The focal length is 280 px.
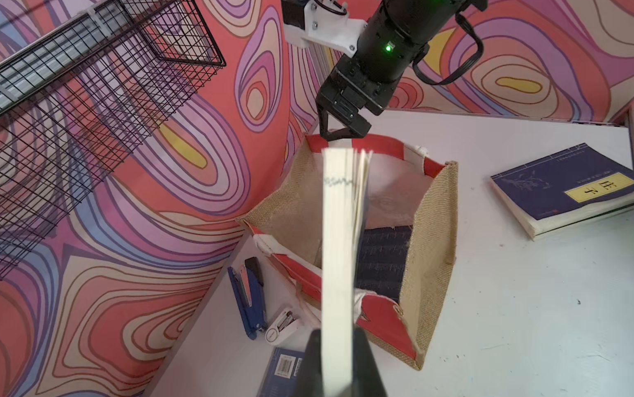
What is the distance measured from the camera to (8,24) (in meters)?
0.348

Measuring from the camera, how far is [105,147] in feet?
1.485

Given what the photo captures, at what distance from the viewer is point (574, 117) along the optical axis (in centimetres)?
60.4

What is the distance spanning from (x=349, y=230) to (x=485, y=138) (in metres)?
0.672

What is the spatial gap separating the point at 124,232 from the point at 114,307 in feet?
0.401

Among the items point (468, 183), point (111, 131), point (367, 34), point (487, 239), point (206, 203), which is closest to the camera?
point (367, 34)

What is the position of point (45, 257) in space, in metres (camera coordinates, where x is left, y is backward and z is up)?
(0.387, -0.420, -0.078)

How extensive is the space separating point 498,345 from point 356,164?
18.56 inches

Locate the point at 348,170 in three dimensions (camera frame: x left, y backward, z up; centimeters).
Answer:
(-0.9, -7.5, 0.7)

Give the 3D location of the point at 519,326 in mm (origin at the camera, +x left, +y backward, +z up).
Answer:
(-309, -406, -181)

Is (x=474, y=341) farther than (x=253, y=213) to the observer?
Yes

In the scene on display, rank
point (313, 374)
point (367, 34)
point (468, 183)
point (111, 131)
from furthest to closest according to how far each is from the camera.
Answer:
1. point (468, 183)
2. point (111, 131)
3. point (367, 34)
4. point (313, 374)

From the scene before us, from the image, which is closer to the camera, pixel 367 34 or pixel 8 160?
pixel 367 34

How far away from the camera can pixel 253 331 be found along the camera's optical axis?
0.527 meters

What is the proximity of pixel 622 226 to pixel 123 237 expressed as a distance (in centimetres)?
84.3

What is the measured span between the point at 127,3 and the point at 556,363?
0.759m

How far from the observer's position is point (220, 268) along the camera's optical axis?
0.679 meters

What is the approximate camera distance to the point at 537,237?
0.464m

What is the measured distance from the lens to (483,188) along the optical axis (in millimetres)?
546

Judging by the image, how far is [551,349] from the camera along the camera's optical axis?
0.380 m

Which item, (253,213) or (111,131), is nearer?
(253,213)

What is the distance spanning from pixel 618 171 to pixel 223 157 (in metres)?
0.746

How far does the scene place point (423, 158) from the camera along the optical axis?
34.7 cm
